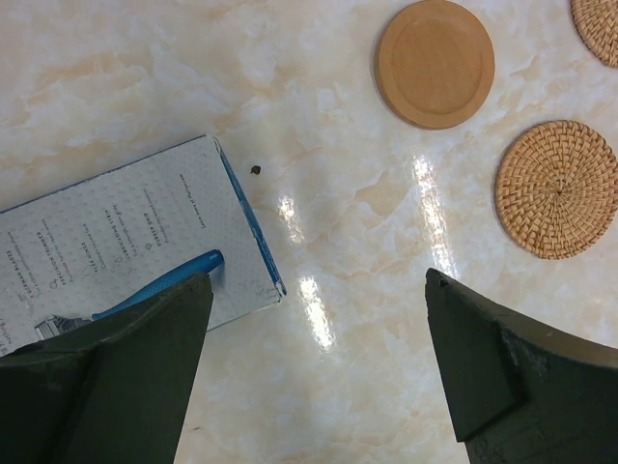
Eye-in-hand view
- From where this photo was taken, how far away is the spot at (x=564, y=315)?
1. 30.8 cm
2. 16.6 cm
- 1.
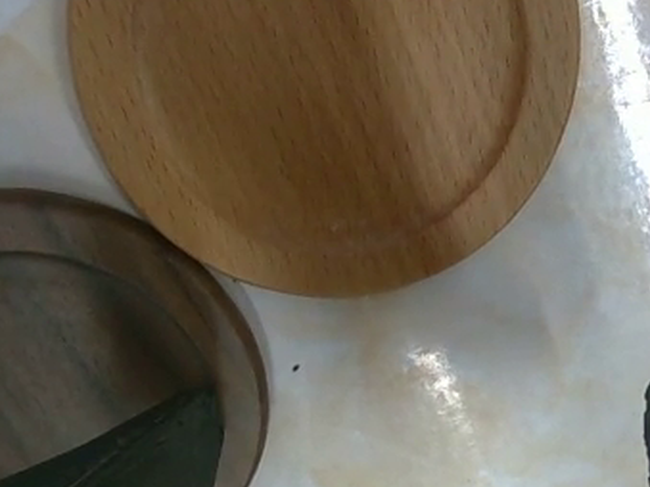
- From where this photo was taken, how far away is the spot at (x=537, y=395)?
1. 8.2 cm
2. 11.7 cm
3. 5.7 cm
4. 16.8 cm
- 4.
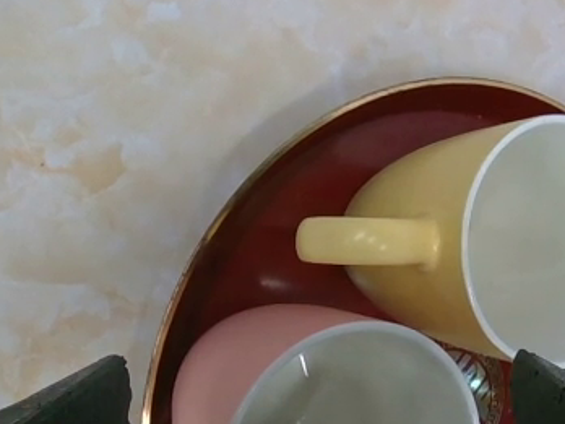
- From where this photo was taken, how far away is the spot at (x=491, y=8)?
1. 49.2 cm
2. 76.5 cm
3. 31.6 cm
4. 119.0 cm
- 3.
